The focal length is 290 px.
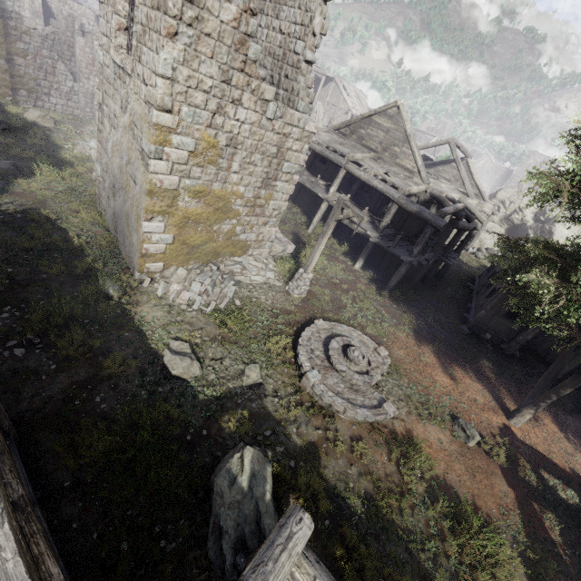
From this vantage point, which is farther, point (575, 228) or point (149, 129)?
point (575, 228)

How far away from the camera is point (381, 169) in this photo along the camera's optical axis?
17.0 metres

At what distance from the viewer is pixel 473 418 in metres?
11.0

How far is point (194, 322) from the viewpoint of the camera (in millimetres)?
10102

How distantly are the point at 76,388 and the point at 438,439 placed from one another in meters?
10.7

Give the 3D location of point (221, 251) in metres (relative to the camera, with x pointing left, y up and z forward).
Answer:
(2.96, 1.71, 12.55)

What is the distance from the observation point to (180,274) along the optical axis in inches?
446

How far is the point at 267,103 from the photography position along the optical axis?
948 centimetres

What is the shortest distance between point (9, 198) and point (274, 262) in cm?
1162

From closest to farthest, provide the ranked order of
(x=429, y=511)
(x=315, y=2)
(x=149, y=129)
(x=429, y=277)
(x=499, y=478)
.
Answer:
(x=429, y=511) → (x=149, y=129) → (x=499, y=478) → (x=315, y=2) → (x=429, y=277)

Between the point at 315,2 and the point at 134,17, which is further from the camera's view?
the point at 315,2

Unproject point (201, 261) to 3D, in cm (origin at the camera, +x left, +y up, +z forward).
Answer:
(374, 121, 1227)

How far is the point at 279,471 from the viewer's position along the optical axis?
277 inches

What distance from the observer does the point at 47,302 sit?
827 centimetres

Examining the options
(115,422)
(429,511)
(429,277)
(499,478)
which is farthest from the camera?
(429,277)

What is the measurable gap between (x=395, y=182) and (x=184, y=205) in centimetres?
1182

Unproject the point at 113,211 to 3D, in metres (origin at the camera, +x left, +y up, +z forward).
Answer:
(7.19, 3.23, 11.83)

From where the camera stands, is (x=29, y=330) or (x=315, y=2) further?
(x=315, y=2)

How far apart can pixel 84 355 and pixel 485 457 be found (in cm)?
1272

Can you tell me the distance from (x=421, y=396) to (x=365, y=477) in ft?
14.8

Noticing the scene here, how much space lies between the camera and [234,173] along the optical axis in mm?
10469

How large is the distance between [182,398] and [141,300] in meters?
4.18

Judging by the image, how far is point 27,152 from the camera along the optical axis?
1555 cm
